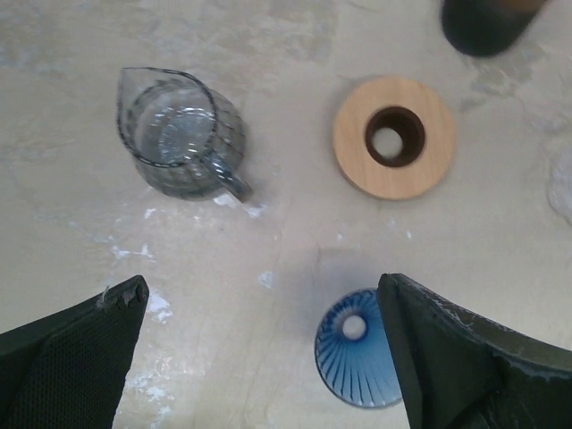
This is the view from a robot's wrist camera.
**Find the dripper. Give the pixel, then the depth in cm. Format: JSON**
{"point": [354, 365], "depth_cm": 34}

